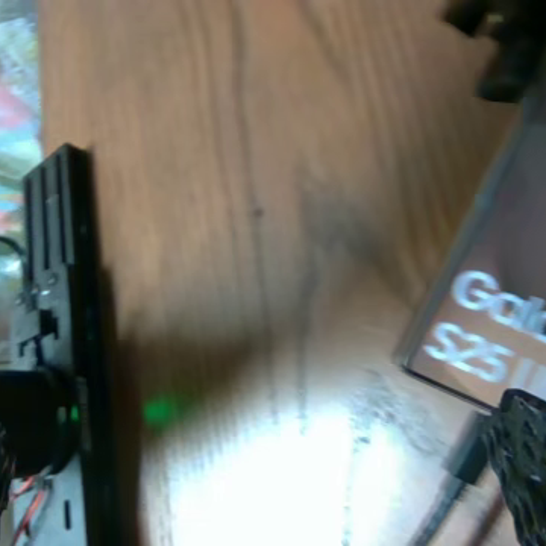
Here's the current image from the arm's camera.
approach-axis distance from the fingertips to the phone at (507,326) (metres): 0.055
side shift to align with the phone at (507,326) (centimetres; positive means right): 8.4
